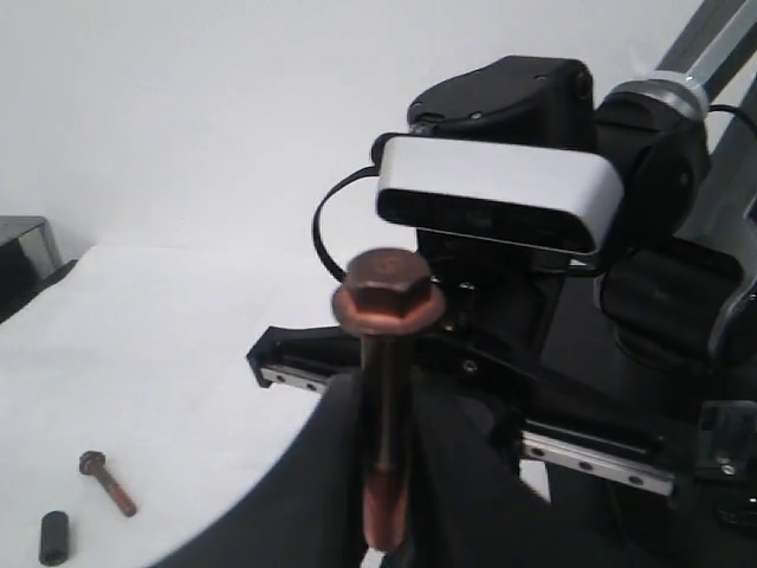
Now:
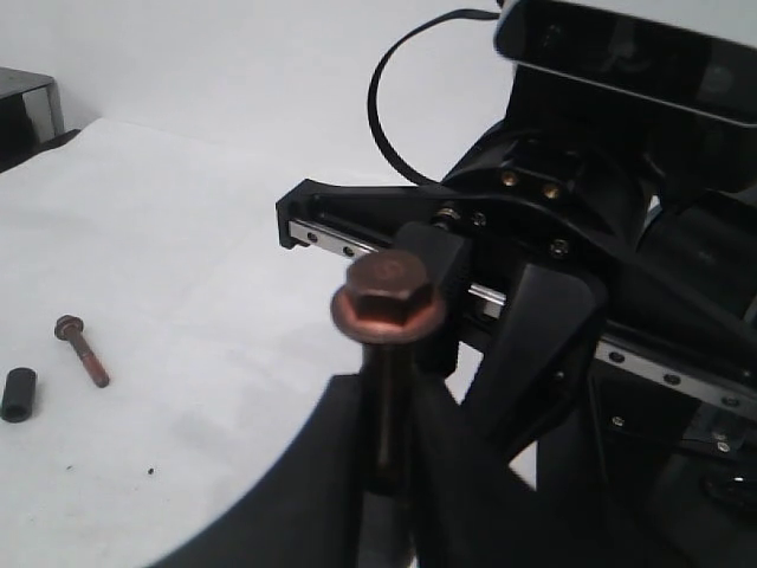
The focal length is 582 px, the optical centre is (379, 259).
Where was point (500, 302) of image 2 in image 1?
hidden
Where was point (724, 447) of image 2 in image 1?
[729, 470]
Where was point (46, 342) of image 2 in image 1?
[72, 479]
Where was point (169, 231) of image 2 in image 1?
[174, 346]
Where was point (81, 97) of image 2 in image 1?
[74, 230]
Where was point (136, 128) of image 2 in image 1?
[129, 249]
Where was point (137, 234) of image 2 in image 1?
[144, 355]
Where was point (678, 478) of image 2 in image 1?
[692, 508]
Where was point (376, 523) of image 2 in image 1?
moved
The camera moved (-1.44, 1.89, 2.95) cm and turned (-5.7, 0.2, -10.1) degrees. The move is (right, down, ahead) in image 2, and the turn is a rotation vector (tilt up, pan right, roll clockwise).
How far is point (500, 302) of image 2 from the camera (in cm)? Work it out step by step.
In image 1: hidden, so can't triangulate
Depth by eye ≈ 17.2 cm
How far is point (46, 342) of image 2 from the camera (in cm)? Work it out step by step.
In image 1: (72, 479)
Lens distortion: small
With the camera's turn undone = (72, 479) rotated by (5.7, -0.2, 10.1) degrees = (50, 361)
Parallax in y = 361 - 342 = 19 px
Pixels from centre = 361 - 259 = 102 px
Depth = (focal length · move down - pixels from centre · move ahead) / parallax = (582 · 1.89 - 102 · 2.95) / 19 = (1099.98 - 300.9) / 19 = 799.08 / 19 = 42.1 cm
